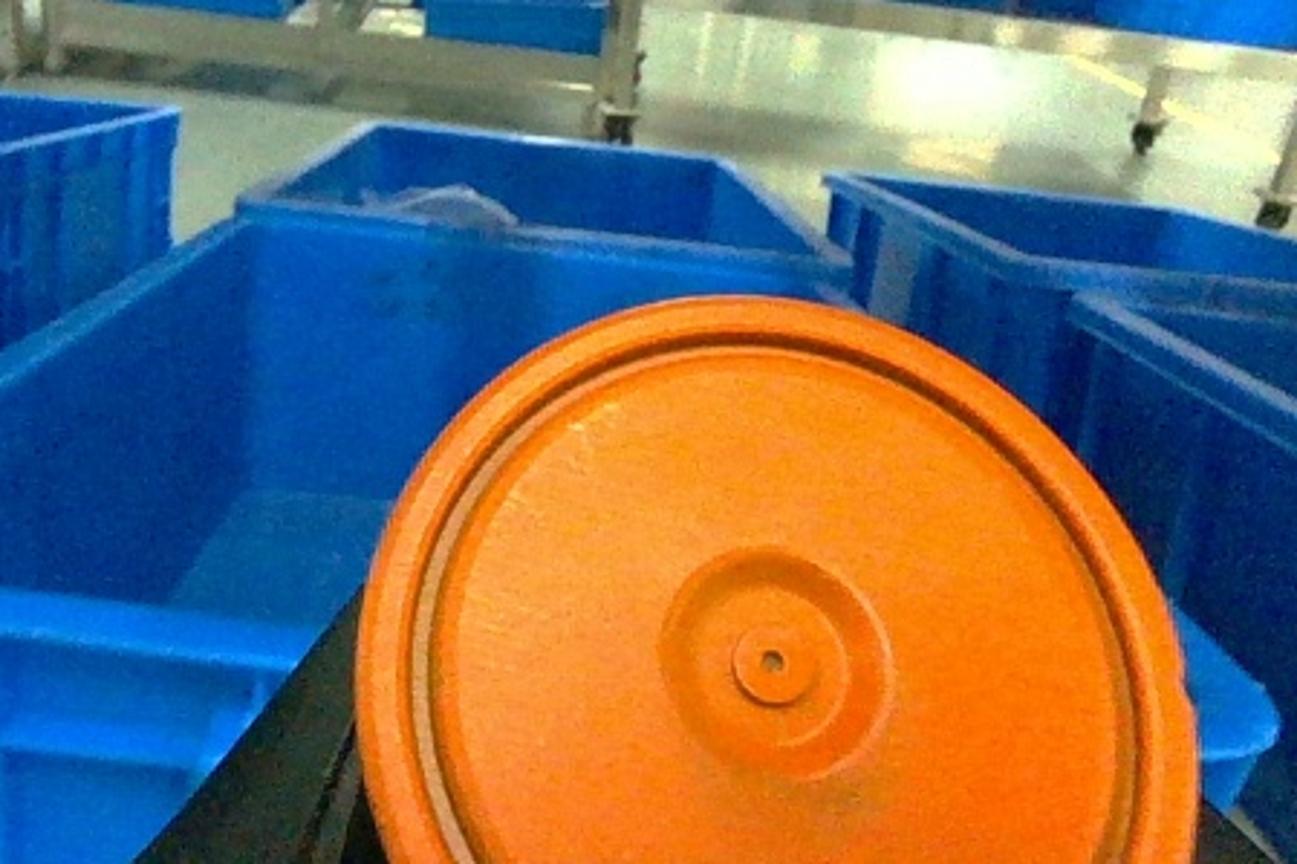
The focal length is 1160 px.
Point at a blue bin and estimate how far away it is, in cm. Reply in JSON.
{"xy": [7, 622], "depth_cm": 21.2}
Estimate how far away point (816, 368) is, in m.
0.07
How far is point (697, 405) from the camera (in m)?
0.07
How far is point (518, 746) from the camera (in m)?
0.07
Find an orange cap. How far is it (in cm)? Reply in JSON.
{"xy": [772, 697], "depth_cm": 6.5}
